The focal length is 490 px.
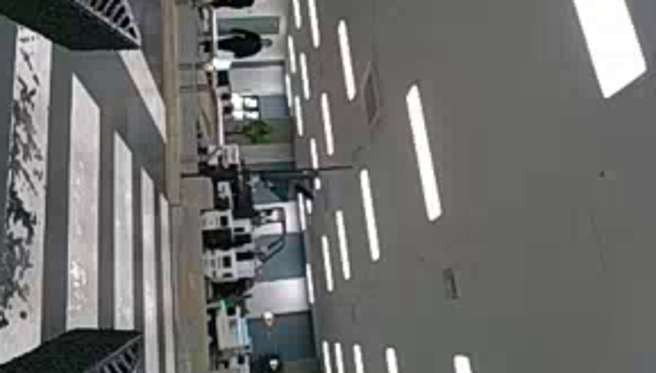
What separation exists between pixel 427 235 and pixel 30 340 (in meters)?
3.338

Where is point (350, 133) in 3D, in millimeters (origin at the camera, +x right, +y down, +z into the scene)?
(344, -818, 7588)

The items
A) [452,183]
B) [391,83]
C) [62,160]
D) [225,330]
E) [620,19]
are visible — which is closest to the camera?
[620,19]

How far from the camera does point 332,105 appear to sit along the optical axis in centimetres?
867.1

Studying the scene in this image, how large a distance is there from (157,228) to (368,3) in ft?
12.089

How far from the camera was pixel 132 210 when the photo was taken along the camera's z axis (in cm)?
453.0

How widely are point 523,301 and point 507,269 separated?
0.783 feet

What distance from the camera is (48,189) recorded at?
8.819 feet

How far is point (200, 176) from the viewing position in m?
6.826

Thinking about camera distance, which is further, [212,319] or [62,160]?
[212,319]

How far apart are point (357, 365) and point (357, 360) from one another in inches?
4.15

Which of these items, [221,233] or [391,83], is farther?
[221,233]

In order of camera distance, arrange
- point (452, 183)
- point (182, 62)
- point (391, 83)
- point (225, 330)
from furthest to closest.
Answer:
point (225, 330)
point (182, 62)
point (391, 83)
point (452, 183)

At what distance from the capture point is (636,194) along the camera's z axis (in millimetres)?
2070

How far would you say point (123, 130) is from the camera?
4.391 metres

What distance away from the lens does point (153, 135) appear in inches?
225.62

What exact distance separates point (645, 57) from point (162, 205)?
208.48 inches

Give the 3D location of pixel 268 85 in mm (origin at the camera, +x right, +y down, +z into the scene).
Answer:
(-1595, -2719, 13266)

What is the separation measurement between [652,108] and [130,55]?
14.839 feet

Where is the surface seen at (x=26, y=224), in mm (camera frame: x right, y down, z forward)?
(-1483, 185, 2390)

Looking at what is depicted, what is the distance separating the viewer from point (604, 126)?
2.227m

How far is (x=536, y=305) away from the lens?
9.562 feet

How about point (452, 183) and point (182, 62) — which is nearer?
point (452, 183)
